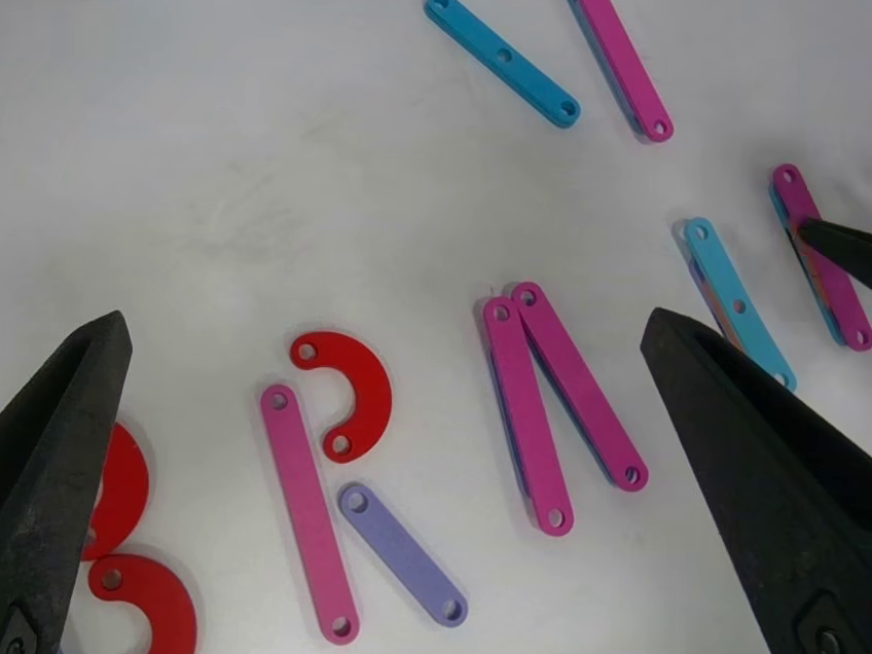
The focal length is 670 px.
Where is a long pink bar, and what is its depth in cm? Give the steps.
Location: (508, 346)
Edge pixels: (494, 298), (557, 535)
Span in the image = sqrt((557 - 494)^2 + (535 - 298)^2) = 245 px
Physical span ≈ 12.9 cm
Depth = focal length * physical span / span in the image = 670 * 12.9 / 245 = 35.3 cm
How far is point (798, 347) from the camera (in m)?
0.414
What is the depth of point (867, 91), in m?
0.476
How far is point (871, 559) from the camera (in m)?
0.073
